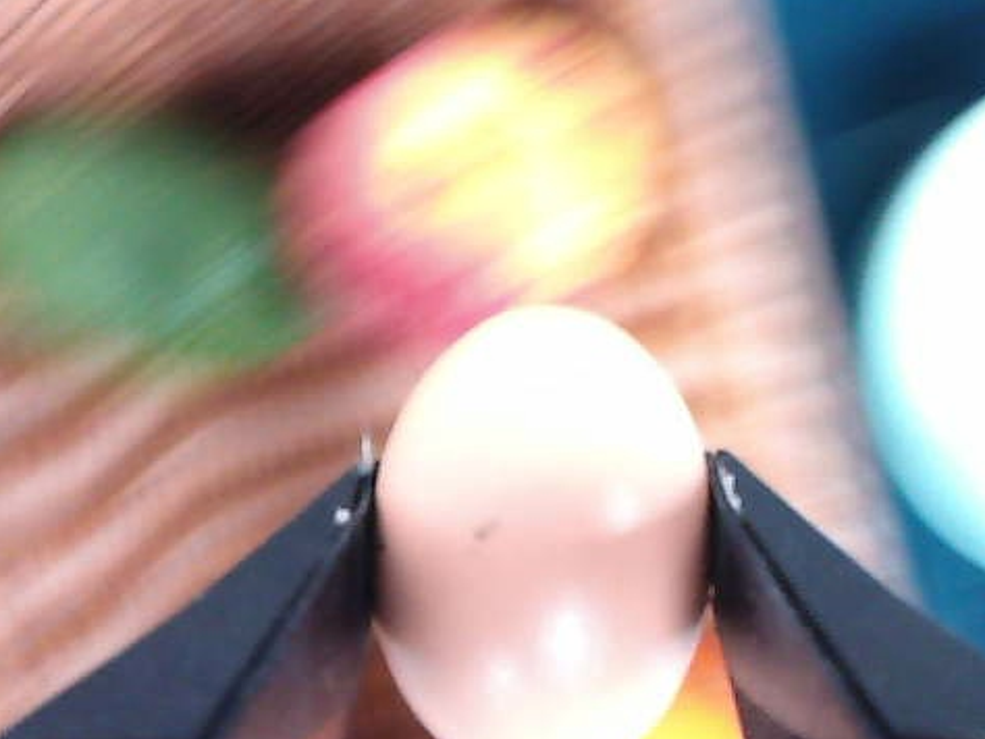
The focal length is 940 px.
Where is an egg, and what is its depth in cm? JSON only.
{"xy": [545, 478], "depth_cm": 10.7}
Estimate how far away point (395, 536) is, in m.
0.111
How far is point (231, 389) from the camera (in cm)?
25.8
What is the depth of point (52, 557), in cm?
23.5
